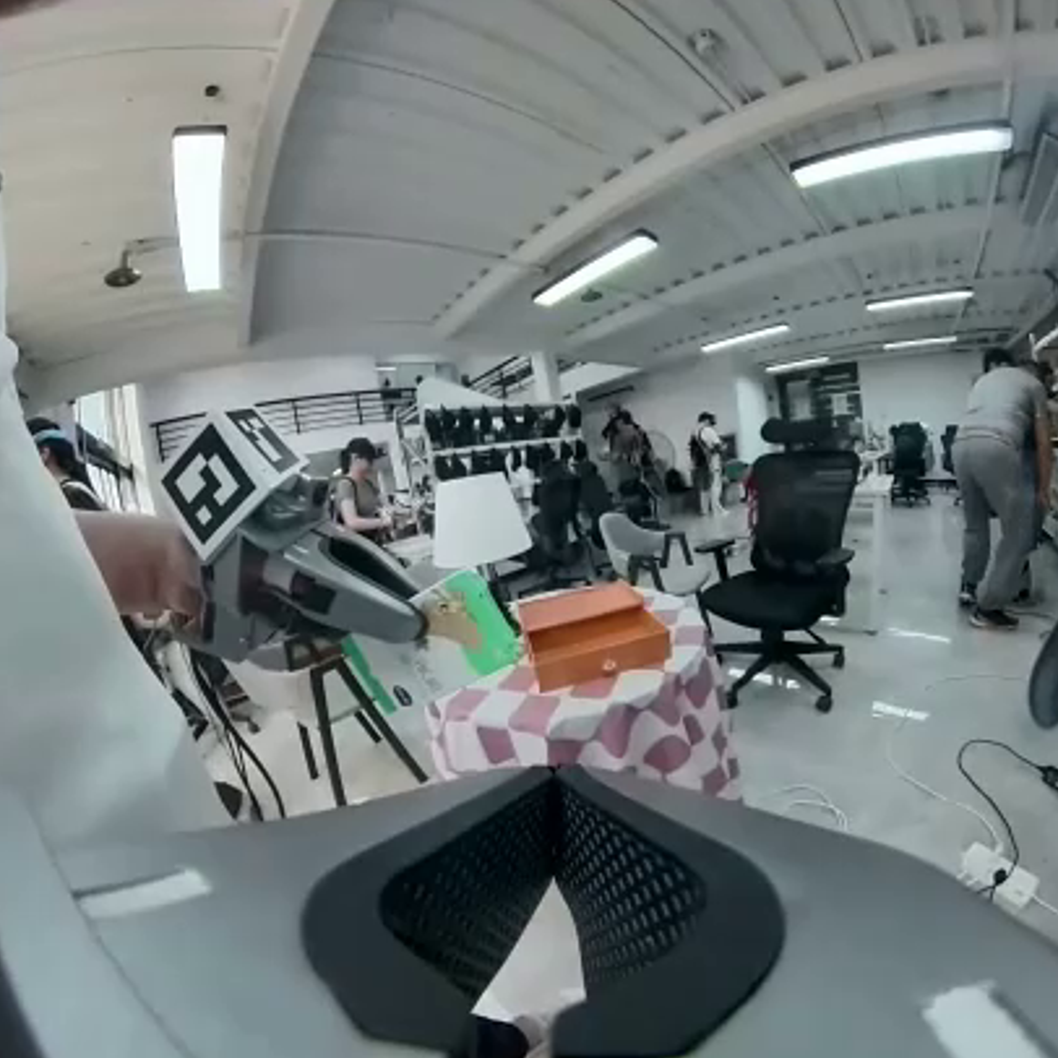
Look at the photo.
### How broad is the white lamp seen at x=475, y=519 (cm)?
Approximately 17.4 centimeters

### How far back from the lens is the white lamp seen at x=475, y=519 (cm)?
Approximately 77.7 centimeters

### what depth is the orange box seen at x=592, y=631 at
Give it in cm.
Approximately 76.2 centimeters

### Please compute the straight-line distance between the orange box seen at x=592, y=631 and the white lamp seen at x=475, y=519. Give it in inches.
Approximately 12.7 inches

